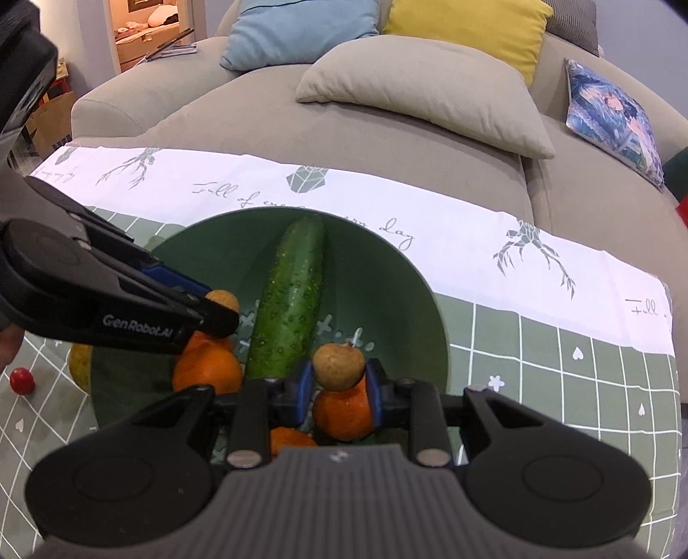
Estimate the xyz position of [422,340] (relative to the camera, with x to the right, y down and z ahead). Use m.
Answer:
(0.048, 0.029, 0.182)

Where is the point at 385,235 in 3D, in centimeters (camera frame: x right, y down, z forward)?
(4.7, -5.6, 32.5)

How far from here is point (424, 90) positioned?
1.413 feet

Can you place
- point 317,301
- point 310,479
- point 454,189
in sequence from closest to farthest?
point 310,479, point 317,301, point 454,189

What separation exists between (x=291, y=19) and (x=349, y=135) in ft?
1.884

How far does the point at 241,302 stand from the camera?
25.4 centimetres

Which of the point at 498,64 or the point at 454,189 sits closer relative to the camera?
the point at 454,189

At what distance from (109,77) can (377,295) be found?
2476 mm

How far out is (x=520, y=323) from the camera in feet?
0.869

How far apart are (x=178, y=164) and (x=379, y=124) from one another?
0.318m

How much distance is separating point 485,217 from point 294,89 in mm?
469

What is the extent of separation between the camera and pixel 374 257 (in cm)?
20.9

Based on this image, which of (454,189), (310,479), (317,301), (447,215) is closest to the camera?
(310,479)

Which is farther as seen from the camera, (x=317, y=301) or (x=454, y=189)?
(x=454, y=189)

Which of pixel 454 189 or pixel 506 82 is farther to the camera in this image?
pixel 506 82

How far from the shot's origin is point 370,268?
0.705 feet

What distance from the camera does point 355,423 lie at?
174 millimetres

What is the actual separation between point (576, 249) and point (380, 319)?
0.316m

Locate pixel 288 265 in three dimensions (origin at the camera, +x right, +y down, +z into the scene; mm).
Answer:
(-30, -15, 191)

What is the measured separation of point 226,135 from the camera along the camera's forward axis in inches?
18.00

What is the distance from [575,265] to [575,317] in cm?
8.8

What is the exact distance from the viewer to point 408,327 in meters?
0.197

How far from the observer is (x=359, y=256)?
0.216 metres
